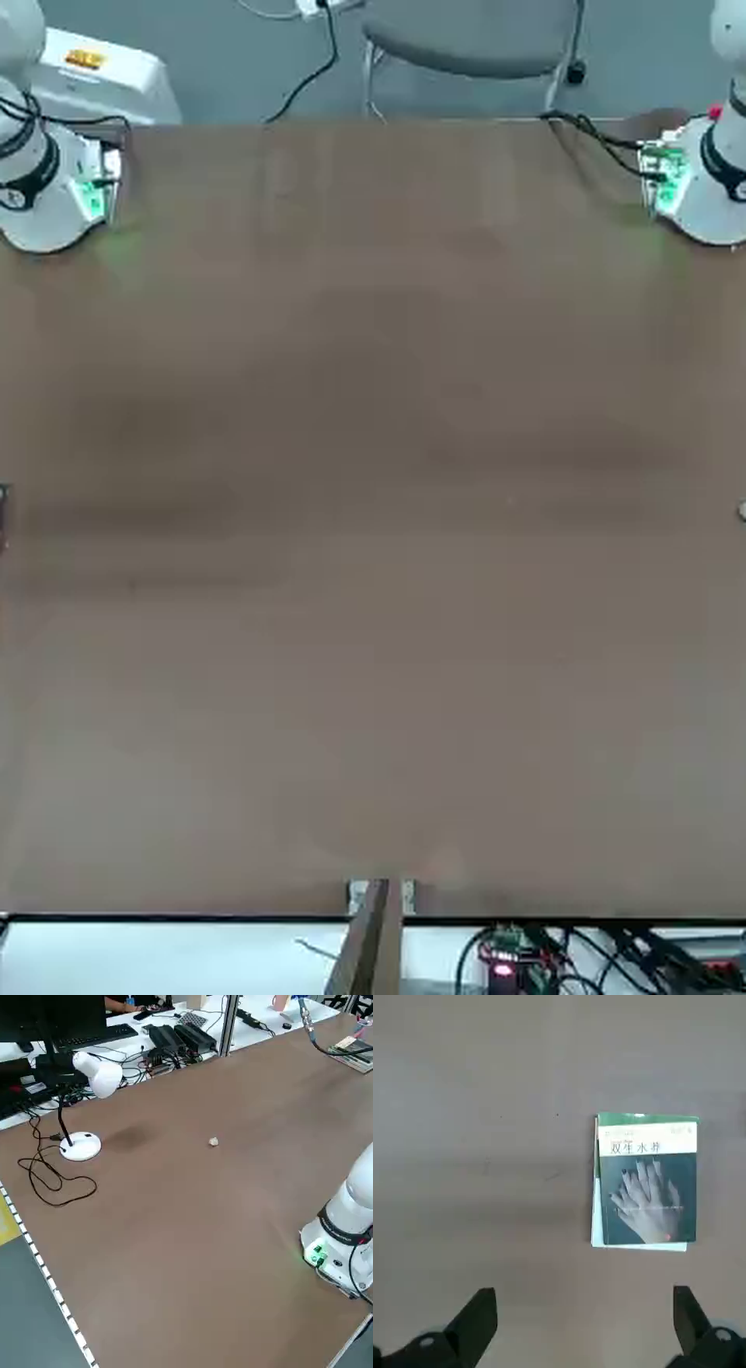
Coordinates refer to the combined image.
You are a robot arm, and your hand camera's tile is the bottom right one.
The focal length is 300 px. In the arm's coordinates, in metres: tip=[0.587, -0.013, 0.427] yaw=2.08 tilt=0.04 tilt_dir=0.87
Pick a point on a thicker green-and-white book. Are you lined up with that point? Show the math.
Thicker green-and-white book: at (597, 1221)
Where the gripper would land: (597, 1181)
Offset right in the picture ≈ -0.002 m
Offset up in the picture ≈ -0.072 m
Picture right, in the arm's axes = (cos(yaw), sin(yaw)) = (cos(2.08), sin(2.08)) = (-0.487, 0.873)
Picture up, in the arm's axes = (-sin(yaw), cos(yaw)) = (-0.873, -0.487)
Move = offset right × picture right + offset up × picture up = -0.002 × (-0.487, 0.873) + (-0.072) × (-0.873, -0.487) = (0.064, 0.033) m
New position = tip + move = (0.587, -0.013) + (0.064, 0.033) = (0.651, 0.020) m
Distance to move = √(0.064² + 0.033²) = 0.072 m
Lined up (within 0.02 m)? 0.072 ≥ 0.02, so no
